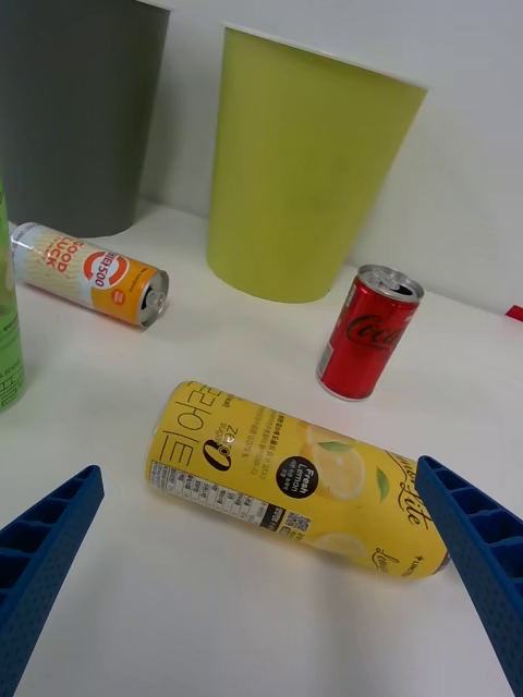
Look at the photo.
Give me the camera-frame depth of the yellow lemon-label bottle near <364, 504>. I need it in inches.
around 8.4 inches
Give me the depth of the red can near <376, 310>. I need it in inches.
around 12.1 inches
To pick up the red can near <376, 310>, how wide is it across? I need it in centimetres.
around 4.8 centimetres
